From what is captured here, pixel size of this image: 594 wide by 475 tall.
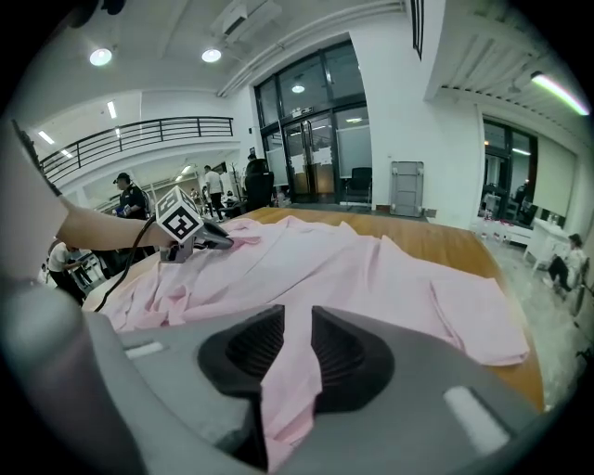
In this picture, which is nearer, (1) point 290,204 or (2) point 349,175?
(2) point 349,175

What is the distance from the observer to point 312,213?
1.948ft

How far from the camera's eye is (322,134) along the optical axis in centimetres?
318.2

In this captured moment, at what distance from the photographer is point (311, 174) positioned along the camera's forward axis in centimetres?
388.7

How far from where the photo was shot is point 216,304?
0.546 feet

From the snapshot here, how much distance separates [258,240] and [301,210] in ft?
1.123

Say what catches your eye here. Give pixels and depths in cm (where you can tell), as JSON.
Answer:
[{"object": "wooden table", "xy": [445, 243]}, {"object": "pink garment", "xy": [353, 264], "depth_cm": 23.4}]

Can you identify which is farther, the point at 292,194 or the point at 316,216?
the point at 292,194

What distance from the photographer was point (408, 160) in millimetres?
2135

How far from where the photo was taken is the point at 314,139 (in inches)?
132.47

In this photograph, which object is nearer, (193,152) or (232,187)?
(193,152)

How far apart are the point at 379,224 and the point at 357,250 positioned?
0.648 ft

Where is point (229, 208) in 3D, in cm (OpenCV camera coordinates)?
(-75.4, -32.3, 143.2)

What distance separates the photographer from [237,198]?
4.759 metres

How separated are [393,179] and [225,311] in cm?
332.5

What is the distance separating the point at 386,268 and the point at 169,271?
468mm

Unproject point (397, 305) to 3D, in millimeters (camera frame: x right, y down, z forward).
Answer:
(128, 88, 147)

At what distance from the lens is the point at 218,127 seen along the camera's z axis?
12.759 feet
